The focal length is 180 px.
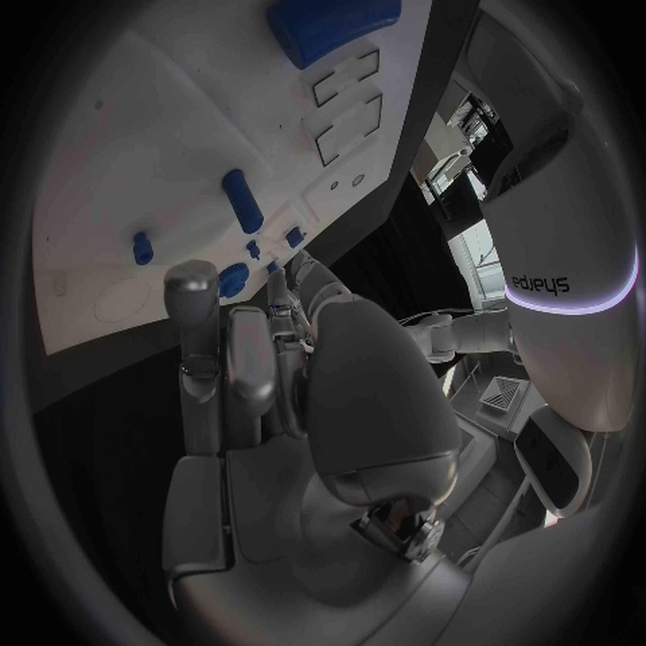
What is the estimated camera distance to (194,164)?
0.246 feet

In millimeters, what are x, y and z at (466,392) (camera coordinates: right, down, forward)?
(2543, 975, 2396)

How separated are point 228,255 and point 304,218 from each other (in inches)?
4.62

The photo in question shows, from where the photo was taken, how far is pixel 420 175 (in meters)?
1.22

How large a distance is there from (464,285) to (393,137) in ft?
5.22

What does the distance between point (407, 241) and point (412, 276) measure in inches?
9.62

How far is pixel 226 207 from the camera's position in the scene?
12.4cm

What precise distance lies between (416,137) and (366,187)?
118mm

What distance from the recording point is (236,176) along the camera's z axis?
3.96 inches

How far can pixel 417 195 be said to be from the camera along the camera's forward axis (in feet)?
4.21

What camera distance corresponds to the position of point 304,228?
0.901 ft

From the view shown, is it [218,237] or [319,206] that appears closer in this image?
[218,237]

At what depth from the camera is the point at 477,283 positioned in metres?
2.64

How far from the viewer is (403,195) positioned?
1.31 meters

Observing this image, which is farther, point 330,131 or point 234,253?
point 234,253

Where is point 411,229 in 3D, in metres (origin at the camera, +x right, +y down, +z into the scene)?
(0.789, -0.631, 1.341)

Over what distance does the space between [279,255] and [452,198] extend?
1650 mm

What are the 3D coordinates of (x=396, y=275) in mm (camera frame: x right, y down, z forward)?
(661, -317, 1427)

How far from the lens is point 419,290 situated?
1391 mm

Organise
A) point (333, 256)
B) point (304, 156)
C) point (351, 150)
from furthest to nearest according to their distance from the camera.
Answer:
point (333, 256)
point (351, 150)
point (304, 156)

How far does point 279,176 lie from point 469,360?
3.76 meters

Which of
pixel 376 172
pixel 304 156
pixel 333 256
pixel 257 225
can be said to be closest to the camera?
pixel 257 225

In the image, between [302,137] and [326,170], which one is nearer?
[302,137]
